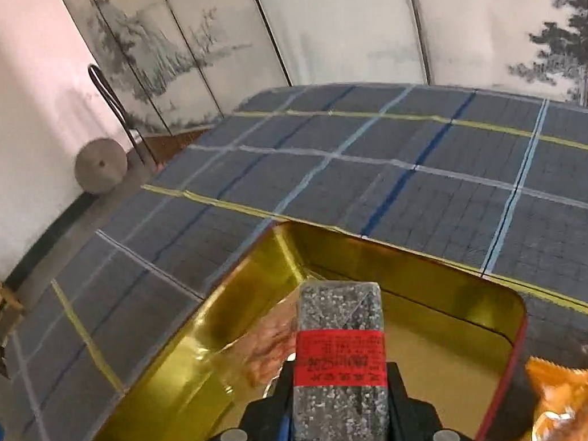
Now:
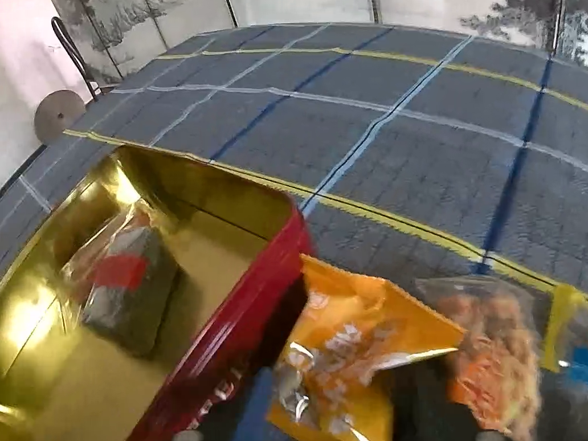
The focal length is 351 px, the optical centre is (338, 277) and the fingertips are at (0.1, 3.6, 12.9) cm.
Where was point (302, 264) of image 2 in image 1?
[527, 362]
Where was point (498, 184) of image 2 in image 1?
out of view
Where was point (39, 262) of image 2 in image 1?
[192, 340]
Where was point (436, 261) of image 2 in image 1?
[587, 327]
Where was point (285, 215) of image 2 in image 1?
[518, 316]
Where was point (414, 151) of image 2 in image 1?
[547, 232]
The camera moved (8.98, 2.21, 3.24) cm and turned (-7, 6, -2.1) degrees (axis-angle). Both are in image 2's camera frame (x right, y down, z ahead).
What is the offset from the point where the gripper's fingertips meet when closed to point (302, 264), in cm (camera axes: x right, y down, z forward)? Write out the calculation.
In image 1: (527, 362)
Lens distortion: too large to triangulate
Depth ≈ 13.9 cm
Right of the camera = (x - centre x) × depth / focal length = (302 - 338) × 13.9 / 351 = -1.4 cm
Down from the camera = (y - centre y) × depth / focal length = (264 - 277) × 13.9 / 351 = -0.5 cm
From the fingertips = (right, down, depth) - fingertips = (-1.4, -0.5, 13.9) - (0.1, 3.6, 12.9) = (-1.5, -4.1, 1.0) cm
Would closing now pinch that exact spot? no
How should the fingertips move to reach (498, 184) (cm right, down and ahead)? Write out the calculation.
In image 1: out of view, so can't triangulate
Depth ≈ 18.8 cm
Right of the camera ≈ 9.6 cm
Down from the camera ≈ -5.5 cm
From the fingertips = (right, down, depth) - fingertips = (9.6, -5.5, 18.8) - (0.1, 3.6, 12.9) = (9.5, -9.1, 5.9) cm
Would closing now pinch that exact spot? no
